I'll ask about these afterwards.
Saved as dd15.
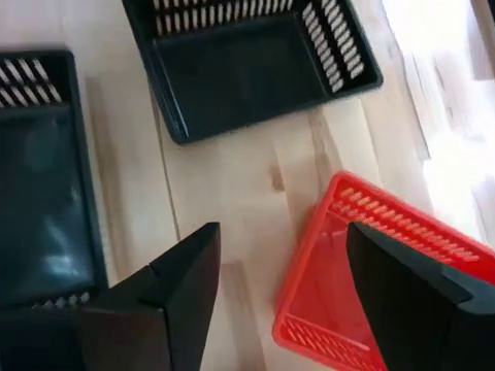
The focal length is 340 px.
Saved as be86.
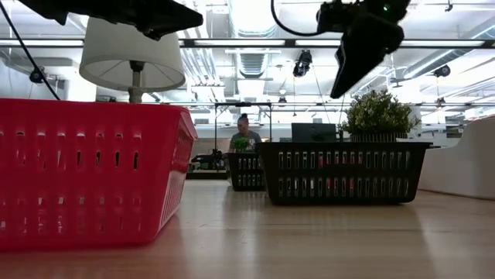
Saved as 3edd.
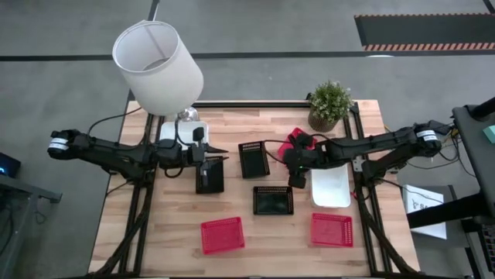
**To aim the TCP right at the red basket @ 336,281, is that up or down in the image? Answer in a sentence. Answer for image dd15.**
To line up on the red basket @ 336,281, the camera view shows the gripper should go down.

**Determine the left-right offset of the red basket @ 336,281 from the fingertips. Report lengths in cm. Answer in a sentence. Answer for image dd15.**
The side-to-side move that centers the gripper on the red basket @ 336,281 is 4.7 cm to the right.

